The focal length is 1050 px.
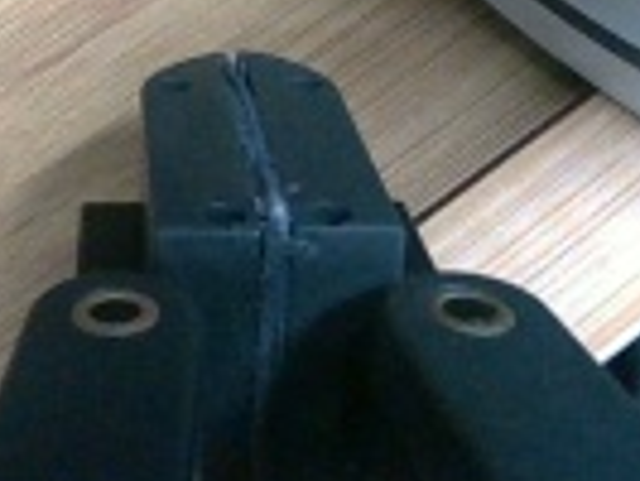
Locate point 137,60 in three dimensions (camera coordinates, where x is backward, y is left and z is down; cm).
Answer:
(-12.2, 2.2, -2.2)

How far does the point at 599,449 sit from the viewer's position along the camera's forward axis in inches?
2.59

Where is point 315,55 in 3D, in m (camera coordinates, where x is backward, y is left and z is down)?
(-0.121, 0.001, -0.022)

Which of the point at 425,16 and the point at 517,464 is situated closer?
the point at 517,464

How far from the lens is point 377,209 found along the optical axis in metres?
0.08

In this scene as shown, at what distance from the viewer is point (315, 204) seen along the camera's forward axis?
8.2 centimetres

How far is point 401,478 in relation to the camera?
77 mm

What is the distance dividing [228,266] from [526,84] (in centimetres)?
5.3

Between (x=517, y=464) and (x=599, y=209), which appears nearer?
(x=517, y=464)

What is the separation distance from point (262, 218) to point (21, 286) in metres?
0.04

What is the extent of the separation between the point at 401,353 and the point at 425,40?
56 millimetres

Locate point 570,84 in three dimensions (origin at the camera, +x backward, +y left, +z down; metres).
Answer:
(-0.120, -0.027, -0.017)

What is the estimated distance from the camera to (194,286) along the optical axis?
0.08 metres

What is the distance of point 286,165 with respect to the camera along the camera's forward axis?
8.6 cm

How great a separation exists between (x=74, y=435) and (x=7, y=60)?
0.07 meters

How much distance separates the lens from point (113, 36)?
12.3cm

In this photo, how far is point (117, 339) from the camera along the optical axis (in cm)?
7.0

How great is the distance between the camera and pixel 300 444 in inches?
3.34

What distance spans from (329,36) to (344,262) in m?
0.05

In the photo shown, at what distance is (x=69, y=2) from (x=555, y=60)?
57 millimetres

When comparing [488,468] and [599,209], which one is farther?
[599,209]
